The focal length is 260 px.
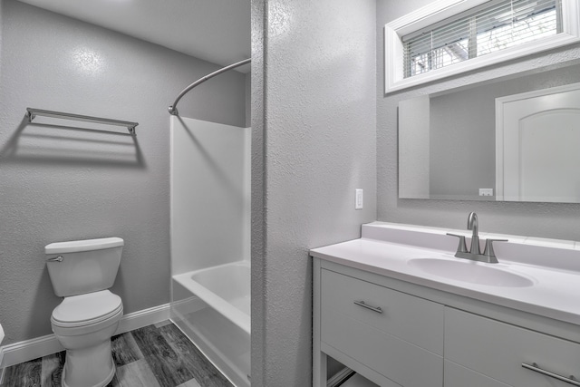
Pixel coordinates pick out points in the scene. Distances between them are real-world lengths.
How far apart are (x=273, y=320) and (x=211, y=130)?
6.87 ft

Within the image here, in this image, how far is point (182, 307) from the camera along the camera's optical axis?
2230mm

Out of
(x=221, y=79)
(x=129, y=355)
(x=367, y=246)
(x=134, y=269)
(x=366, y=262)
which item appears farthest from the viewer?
(x=221, y=79)

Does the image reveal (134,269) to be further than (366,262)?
Yes

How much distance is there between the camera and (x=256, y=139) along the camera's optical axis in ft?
3.67

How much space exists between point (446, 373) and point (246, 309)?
2053 millimetres

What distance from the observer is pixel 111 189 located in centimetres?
217

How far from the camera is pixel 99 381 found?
159 cm

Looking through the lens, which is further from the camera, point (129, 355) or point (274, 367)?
point (129, 355)

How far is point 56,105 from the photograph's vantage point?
195 centimetres

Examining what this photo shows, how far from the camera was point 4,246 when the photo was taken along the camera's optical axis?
1.78m

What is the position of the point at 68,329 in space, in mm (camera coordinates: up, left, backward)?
(-798, 1301, -1515)

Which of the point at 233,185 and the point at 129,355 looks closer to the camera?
the point at 129,355

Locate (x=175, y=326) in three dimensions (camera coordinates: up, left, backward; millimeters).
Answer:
(-1204, 1036, -2330)

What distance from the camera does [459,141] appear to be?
1.42 m

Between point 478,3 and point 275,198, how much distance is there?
1479mm

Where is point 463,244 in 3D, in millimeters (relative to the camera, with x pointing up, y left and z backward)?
(-240, -822, -1222)

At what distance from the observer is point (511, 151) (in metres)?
1.26

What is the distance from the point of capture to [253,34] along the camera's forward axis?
3.77ft

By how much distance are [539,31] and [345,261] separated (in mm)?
1392

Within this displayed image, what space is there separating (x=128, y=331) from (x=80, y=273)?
0.71m

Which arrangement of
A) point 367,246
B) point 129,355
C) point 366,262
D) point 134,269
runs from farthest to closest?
point 134,269, point 129,355, point 367,246, point 366,262

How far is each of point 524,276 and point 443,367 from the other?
468 millimetres
